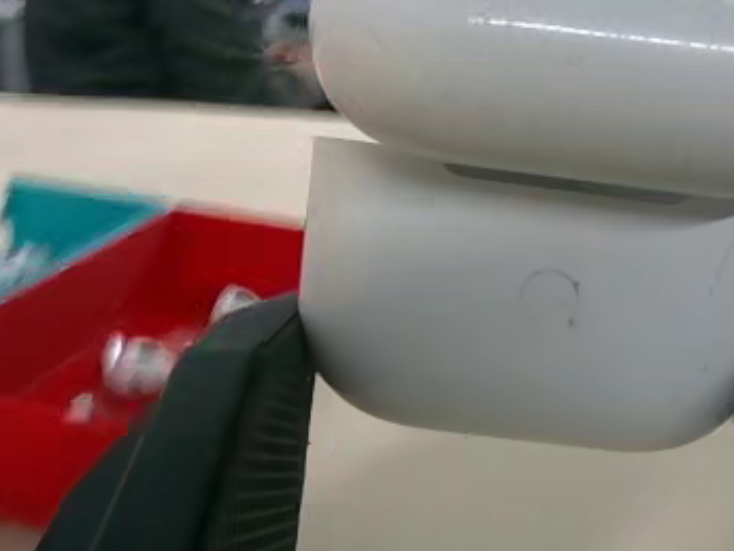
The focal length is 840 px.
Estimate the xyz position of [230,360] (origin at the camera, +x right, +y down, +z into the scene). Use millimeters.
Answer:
(-12, 8, 78)

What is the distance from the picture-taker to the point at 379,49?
7.4 centimetres

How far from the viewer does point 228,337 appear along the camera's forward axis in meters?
0.084

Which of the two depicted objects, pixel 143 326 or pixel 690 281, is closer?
pixel 690 281

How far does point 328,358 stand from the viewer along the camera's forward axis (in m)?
0.090

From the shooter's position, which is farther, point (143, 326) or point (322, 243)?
point (143, 326)

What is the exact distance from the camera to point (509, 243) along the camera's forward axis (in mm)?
82

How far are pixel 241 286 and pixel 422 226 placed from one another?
28.2 cm

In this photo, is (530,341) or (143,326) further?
(143,326)

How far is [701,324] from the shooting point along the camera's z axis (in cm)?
8.1

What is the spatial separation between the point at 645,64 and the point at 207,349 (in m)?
0.048

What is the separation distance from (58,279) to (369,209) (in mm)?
233

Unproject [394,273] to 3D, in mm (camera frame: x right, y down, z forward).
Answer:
(3, 0, 85)

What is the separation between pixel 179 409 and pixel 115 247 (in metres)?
0.266

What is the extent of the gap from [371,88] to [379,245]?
0.017m

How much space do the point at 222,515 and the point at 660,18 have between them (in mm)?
55

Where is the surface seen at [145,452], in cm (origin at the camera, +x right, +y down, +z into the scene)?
(-1.8, 1.4, 6.9)

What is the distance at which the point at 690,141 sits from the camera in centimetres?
7.2

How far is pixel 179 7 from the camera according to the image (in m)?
0.987

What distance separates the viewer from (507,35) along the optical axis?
0.072m

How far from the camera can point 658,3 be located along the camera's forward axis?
7.2 cm
